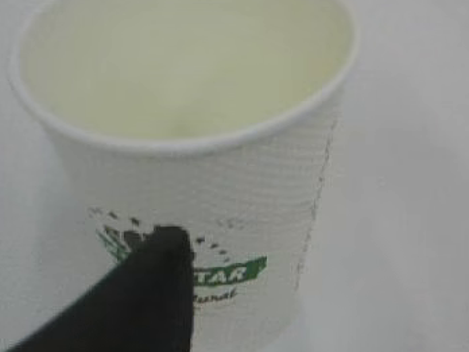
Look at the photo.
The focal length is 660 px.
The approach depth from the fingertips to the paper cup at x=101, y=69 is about 9.6 centimeters.
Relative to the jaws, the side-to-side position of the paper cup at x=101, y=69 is 7.2 centimeters left.
